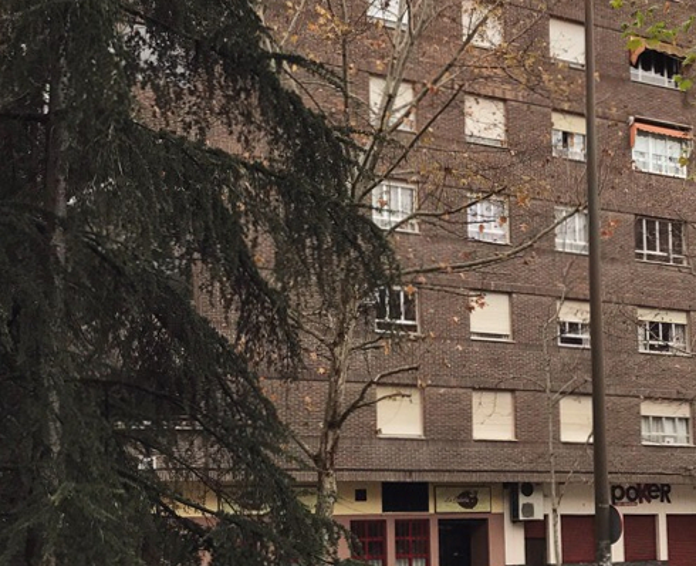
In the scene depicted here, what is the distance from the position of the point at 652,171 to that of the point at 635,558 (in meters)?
10.5

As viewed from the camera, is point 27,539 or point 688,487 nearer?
point 27,539

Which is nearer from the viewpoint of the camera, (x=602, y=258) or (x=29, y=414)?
(x=29, y=414)

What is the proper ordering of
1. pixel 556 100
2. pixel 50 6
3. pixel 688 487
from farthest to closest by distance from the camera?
1. pixel 688 487
2. pixel 556 100
3. pixel 50 6

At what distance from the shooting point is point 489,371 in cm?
3912

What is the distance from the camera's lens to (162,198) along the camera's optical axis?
10573 mm

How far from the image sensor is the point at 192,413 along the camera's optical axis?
11483mm

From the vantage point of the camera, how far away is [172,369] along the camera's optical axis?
454 inches

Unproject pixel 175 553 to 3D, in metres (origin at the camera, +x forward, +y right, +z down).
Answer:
(11.37, -1.15, 1.82)

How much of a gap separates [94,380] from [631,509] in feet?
113

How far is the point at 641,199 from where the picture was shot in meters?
42.3

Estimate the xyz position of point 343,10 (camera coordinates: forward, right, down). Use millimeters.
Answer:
(20005, -65, -3339)

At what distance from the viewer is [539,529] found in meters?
42.5

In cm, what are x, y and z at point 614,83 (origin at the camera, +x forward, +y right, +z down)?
(4175, 689, -517)

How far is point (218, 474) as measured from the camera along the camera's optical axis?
11.7 meters

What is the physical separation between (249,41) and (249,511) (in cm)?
323

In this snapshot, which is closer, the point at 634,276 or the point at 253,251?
the point at 253,251

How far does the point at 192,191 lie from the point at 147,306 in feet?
3.02

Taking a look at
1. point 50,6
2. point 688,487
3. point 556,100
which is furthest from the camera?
point 688,487

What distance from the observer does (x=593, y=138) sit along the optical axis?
1968 cm

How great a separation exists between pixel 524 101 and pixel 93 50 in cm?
2578

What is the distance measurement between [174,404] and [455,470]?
27654 mm

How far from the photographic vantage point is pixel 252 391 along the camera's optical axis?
11.7 m
